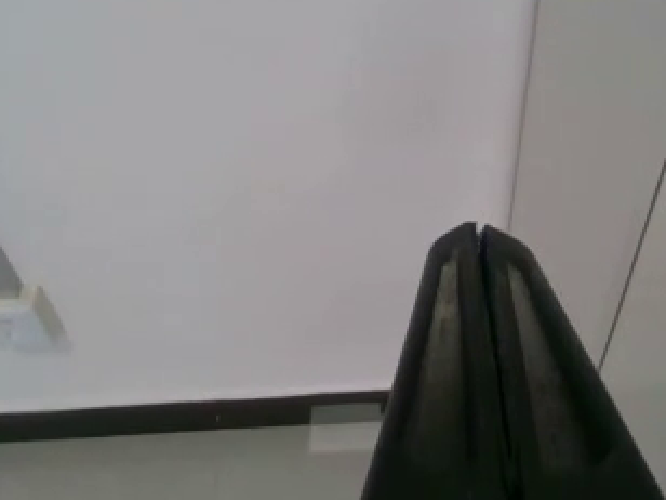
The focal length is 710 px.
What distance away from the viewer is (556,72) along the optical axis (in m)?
0.535

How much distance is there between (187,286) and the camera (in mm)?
848

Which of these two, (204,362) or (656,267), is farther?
(204,362)

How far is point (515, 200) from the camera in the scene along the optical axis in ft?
2.347

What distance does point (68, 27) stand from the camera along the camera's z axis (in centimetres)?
63.5

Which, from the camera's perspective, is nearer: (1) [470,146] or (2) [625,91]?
(2) [625,91]

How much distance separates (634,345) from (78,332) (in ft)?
2.253

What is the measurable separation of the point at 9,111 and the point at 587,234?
1.732ft

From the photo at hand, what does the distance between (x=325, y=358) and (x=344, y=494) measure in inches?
7.54

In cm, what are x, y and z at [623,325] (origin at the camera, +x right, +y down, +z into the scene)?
(18.6, 4.9, 43.6)

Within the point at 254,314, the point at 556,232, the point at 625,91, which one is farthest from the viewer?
the point at 254,314

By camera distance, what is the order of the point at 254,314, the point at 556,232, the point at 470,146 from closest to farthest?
the point at 556,232, the point at 470,146, the point at 254,314

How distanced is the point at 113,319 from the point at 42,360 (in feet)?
0.439

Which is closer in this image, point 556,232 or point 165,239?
point 556,232

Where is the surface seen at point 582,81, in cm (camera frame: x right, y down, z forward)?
(17.1, -11.6, 47.4)

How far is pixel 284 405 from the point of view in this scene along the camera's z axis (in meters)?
1.013

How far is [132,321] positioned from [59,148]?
254 millimetres

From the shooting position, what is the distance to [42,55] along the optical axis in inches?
25.73

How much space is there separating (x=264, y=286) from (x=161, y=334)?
0.160 meters

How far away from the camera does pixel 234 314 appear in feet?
2.902

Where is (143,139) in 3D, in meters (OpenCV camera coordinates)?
(-0.178, -0.104, 0.709)

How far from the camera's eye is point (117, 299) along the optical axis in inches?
34.18

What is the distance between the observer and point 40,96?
680 millimetres
